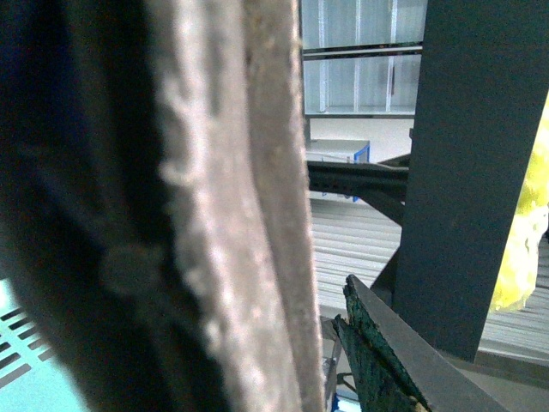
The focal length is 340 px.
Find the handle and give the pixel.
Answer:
[232,215]

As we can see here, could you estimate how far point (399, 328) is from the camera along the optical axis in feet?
0.248

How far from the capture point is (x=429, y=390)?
61 mm

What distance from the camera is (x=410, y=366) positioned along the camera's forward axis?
66mm

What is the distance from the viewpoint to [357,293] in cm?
8.7

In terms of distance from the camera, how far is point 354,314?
8.8cm
